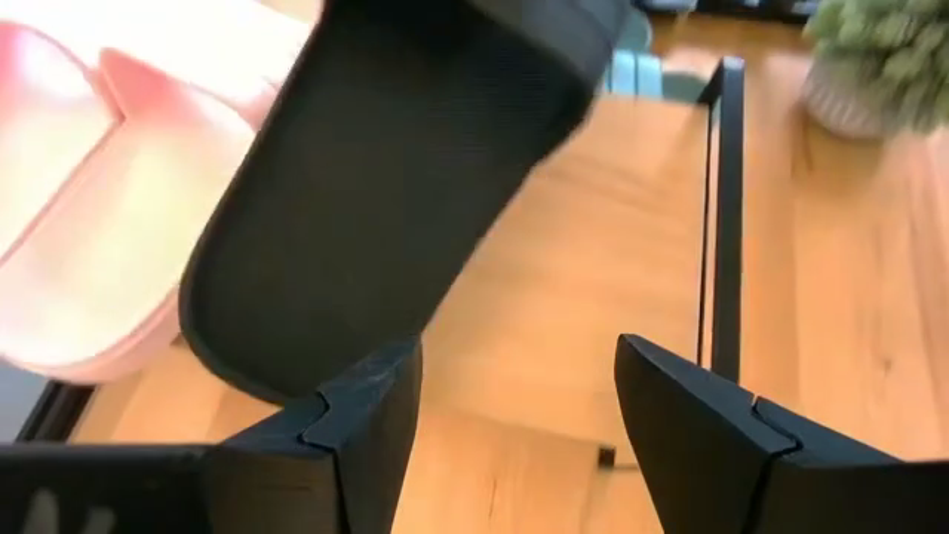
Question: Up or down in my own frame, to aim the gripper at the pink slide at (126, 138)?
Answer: In the gripper's frame, the vertical direction toward the pink slide at (126, 138) is up.

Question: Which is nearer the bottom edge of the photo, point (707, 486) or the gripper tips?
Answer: Point (707, 486) is nearer the bottom of the photo than the gripper tips.

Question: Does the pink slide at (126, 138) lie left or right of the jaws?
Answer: In the photo, the pink slide is found to the left of the gripper.

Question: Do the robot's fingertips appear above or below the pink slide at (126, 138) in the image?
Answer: In the image, the robot's fingertips are below the pink slide at (126, 138).

